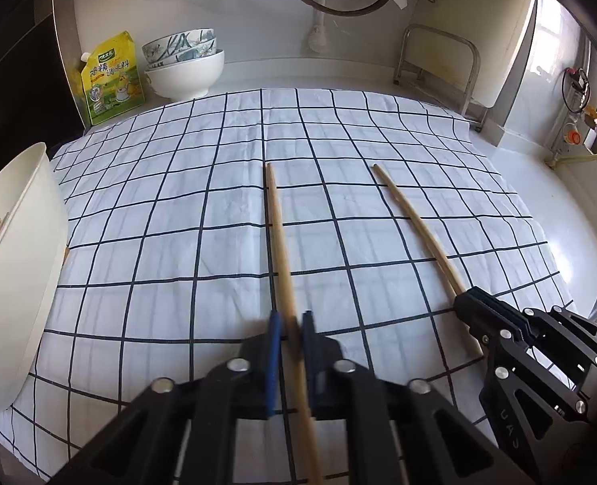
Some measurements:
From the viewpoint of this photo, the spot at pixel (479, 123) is 13 in away.
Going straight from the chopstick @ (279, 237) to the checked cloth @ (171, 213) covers 3 in.
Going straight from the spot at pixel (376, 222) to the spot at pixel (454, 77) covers 15 in.
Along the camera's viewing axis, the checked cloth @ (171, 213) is 7 in out.
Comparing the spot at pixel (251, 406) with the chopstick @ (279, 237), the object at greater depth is the chopstick @ (279, 237).
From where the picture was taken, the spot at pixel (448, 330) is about 5 in away.
